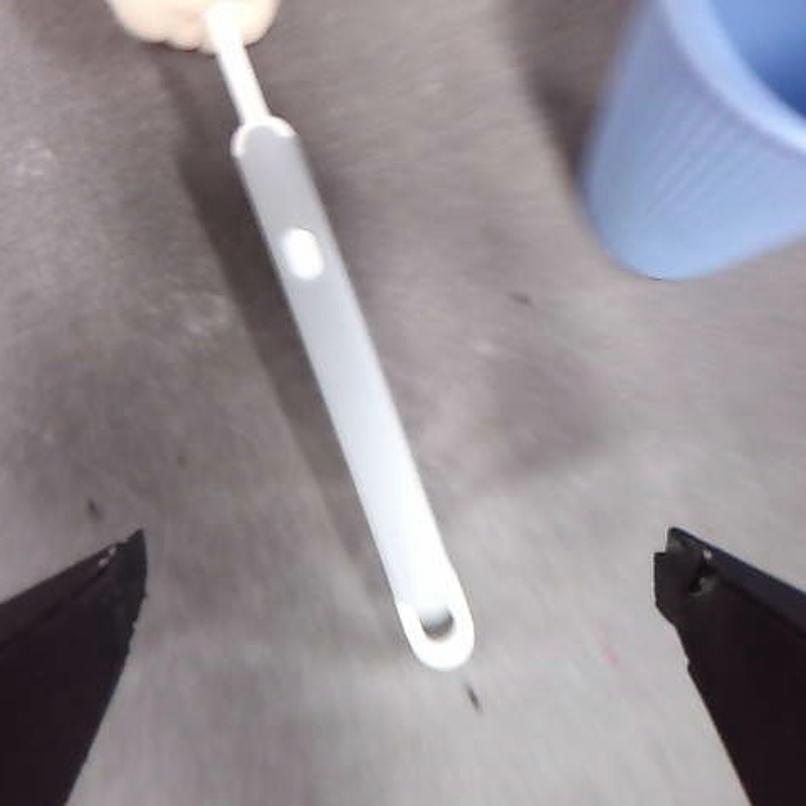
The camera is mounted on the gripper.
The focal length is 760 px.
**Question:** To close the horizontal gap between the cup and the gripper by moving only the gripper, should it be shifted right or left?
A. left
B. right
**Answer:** B.

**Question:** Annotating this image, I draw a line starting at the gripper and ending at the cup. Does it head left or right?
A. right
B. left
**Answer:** A.

